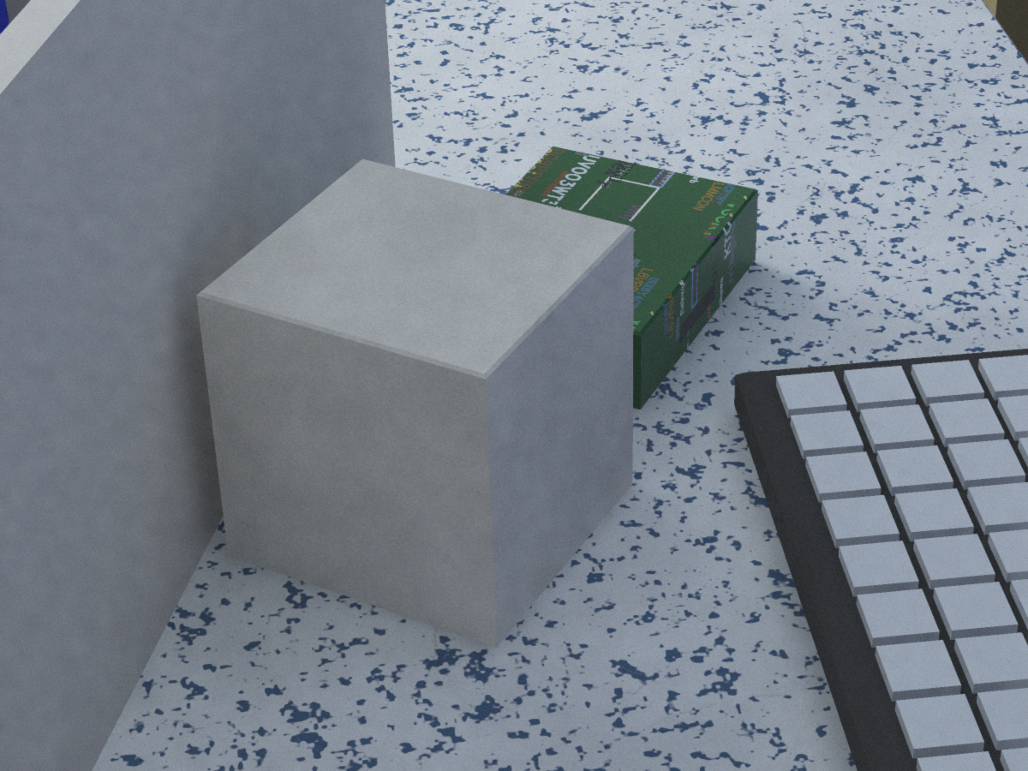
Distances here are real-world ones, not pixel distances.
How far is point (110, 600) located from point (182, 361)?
0.066 metres

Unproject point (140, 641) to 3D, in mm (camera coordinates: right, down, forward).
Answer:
(-91, 62, 562)

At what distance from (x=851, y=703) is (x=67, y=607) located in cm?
17.9

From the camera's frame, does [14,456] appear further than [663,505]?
No

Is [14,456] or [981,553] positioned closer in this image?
[14,456]

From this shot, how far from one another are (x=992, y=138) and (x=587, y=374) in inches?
10.31

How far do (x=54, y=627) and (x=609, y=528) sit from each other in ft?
0.535

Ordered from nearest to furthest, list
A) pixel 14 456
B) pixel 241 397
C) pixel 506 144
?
1. pixel 14 456
2. pixel 241 397
3. pixel 506 144

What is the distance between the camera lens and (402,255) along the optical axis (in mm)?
568

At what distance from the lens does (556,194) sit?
70.2 cm

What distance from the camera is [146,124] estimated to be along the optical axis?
53.1cm

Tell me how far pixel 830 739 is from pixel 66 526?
0.183 meters

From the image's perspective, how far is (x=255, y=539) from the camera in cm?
59.3

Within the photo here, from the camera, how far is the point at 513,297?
1.805 feet

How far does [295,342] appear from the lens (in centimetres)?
54.8

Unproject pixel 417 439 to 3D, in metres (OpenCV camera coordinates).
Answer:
(-0.023, 0.013, 0.544)

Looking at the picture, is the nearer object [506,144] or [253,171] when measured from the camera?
[253,171]

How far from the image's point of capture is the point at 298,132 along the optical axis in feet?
2.137

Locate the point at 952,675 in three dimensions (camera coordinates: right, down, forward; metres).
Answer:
(0.101, 0.067, 0.532)

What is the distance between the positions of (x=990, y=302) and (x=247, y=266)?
0.245 metres

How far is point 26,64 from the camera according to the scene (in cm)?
46.1

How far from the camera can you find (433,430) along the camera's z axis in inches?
21.27

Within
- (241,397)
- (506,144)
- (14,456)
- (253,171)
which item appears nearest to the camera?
(14,456)
